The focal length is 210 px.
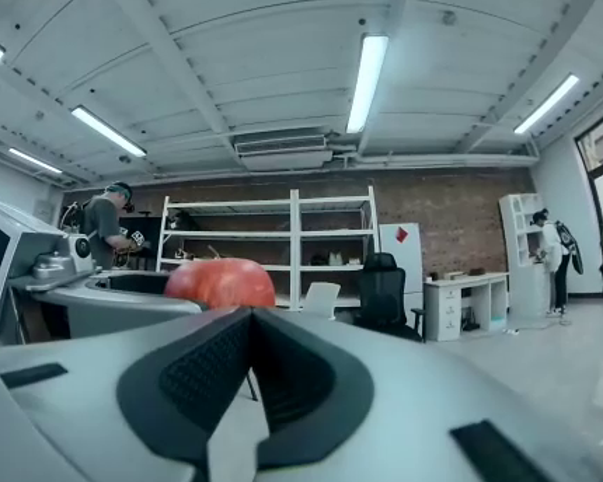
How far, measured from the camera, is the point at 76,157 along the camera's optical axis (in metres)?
2.380

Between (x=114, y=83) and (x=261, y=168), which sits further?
(x=261, y=168)

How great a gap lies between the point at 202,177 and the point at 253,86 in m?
1.964

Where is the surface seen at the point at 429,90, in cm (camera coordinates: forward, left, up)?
(184.1, -147.4, 151.7)

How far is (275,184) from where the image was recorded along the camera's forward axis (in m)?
3.136

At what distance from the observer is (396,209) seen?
2982 millimetres

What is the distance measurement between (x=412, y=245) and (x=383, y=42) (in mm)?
2044

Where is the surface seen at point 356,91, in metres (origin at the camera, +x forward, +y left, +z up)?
(1.478, -0.505, 1.179)

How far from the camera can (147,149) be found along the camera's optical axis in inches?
98.90

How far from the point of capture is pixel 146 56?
1.067 metres

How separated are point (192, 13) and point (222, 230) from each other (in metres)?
2.703

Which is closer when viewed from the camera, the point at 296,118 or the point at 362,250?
the point at 296,118

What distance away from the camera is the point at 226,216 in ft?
10.084

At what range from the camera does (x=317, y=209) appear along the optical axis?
9.293 ft

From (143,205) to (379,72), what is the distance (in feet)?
13.647

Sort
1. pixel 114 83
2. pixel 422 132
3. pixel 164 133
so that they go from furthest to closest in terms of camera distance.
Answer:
pixel 422 132
pixel 164 133
pixel 114 83

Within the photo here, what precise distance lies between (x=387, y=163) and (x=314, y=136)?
1129 mm

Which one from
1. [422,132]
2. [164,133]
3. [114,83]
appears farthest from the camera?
[422,132]

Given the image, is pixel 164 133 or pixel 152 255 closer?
pixel 164 133

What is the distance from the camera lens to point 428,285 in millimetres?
2590

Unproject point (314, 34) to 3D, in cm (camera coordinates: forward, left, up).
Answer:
(119.4, -19.0, 156.9)

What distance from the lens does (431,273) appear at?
2.850m

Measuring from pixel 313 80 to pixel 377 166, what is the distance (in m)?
1.563
